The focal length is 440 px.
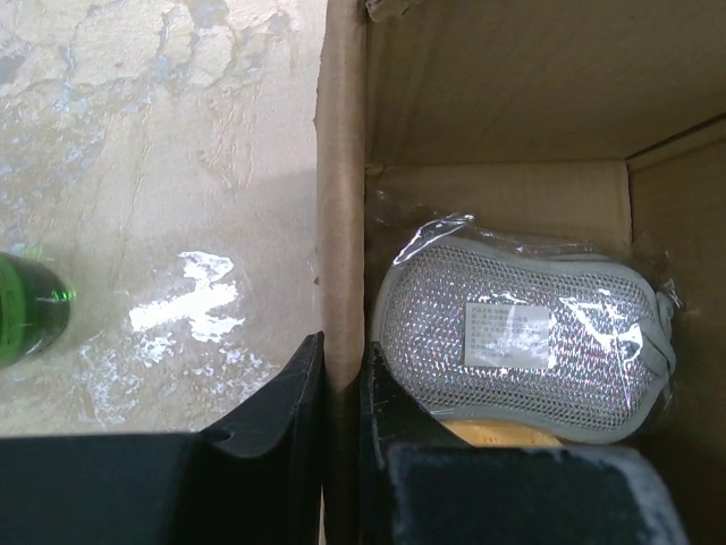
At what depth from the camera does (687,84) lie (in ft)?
0.563

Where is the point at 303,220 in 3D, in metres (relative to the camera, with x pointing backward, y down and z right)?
(-0.292, -0.036, -0.044)

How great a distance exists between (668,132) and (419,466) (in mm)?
249

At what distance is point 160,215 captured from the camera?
10.99 inches

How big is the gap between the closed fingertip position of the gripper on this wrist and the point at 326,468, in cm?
4.6

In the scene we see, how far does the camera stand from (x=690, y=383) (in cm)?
22.5

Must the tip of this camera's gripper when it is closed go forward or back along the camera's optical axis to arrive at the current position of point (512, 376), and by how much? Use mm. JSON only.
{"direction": "forward", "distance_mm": 63}

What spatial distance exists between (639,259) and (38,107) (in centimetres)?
37.5

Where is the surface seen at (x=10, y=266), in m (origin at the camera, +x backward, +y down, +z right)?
(-0.225, -0.005, -0.185)

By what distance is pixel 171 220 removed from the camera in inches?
11.02

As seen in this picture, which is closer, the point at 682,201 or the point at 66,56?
the point at 682,201

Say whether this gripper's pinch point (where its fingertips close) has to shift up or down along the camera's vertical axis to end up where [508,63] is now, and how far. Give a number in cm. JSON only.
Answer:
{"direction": "up", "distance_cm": 9.8}

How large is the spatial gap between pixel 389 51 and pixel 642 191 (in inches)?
7.70

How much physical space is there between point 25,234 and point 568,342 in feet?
1.043

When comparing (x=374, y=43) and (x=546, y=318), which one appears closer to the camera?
(x=374, y=43)

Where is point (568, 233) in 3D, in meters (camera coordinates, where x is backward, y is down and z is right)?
(-0.265, -0.026, 0.120)

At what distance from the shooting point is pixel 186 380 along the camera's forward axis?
0.281 meters

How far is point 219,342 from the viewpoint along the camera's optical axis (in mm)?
284

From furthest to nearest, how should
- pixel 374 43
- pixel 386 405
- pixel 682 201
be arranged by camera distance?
pixel 682 201 → pixel 374 43 → pixel 386 405

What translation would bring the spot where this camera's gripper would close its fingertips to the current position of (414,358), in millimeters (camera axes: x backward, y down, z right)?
(-64, 15, 29)

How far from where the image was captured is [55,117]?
0.888 feet

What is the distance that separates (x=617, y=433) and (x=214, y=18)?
1.104ft

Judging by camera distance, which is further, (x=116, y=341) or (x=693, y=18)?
(x=116, y=341)

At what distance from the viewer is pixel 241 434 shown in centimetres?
7.3

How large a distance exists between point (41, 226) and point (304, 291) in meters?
0.166

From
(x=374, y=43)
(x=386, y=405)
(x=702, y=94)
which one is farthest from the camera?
(x=702, y=94)

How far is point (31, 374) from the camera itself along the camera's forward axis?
0.268 metres
